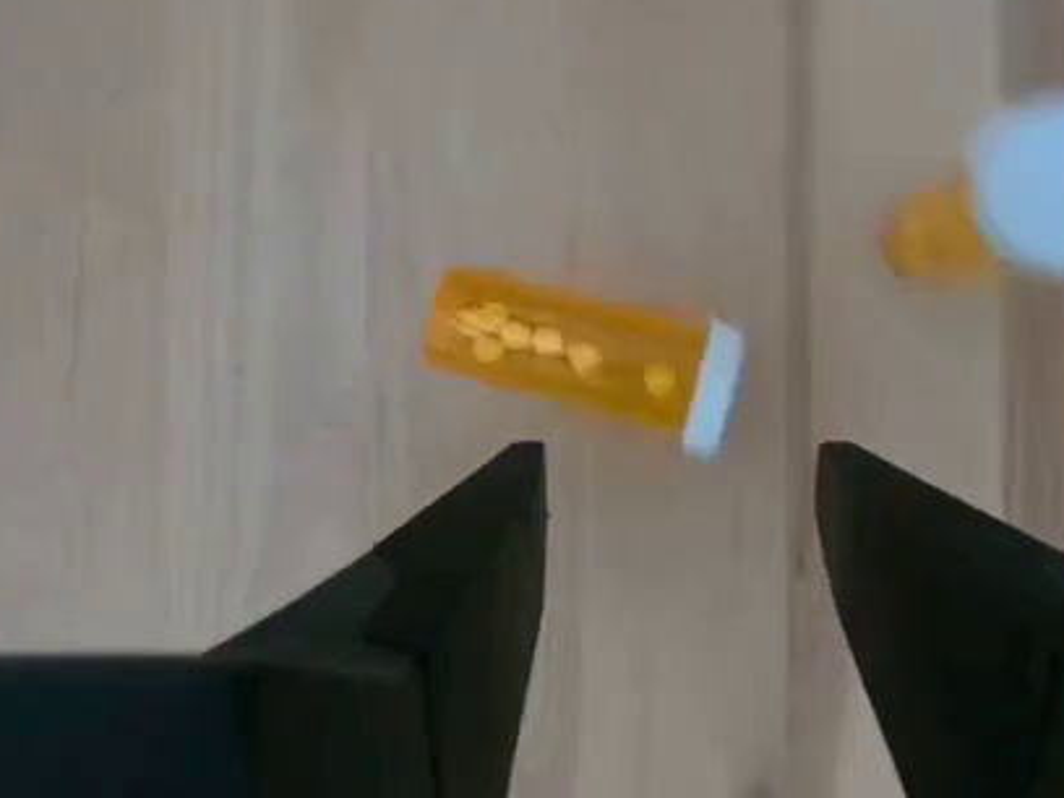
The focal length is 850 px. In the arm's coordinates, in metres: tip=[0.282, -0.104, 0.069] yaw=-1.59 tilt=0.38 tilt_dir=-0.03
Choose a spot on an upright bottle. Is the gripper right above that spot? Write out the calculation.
Upright bottle: at (1041, 191)
Going straight down, the gripper lands at: (655, 435)
Gap right in the picture ≈ 0.053 m
Gap up in the picture ≈ 0.041 m
Picture right, in the arm's axes = (cos(yaw), sin(yaw)) = (cos(-1.59), sin(-1.59)) = (-0.019, -1.000)
Picture up, in the arm's axes = (-sin(yaw), cos(yaw)) = (1.000, -0.019)
Move = gap right × picture right + gap up × picture up = 0.053 × (-0.019, -1.000) + 0.041 × (1.000, -0.019) = (0.040, -0.054) m
New position = tip + move = (0.282, -0.104) + (0.040, -0.054) = (0.322, -0.158) m
Length of the move = √(0.040² + (-0.054)²) = 0.067 m
Lined up (within 0.02 m)? 0.067 ≥ 0.02, so no
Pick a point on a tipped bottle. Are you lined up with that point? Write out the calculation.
Tipped bottle: at (580, 361)
Going straight down, the gripper lands at: (655, 435)
Gap right in the picture ≈ -0.016 m
Gap up in the picture ≈ 0.017 m
Picture right, in the arm's axes = (cos(yaw), sin(yaw)) = (cos(-1.59), sin(-1.59)) = (-0.019, -1.000)
Picture up, in the arm's axes = (-sin(yaw), cos(yaw)) = (1.000, -0.019)
Move = gap right × picture right + gap up × picture up = -0.016 × (-0.019, -1.000) + 0.017 × (1.000, -0.019) = (0.017, 0.016) m
New position = tip + move = (0.282, -0.104) + (0.017, 0.016) = (0.299, -0.088) m
Length of the move = √(0.017² + 0.016²) = 0.023 m
Lined up (within 0.02 m)? 0.023 ≥ 0.02, so no
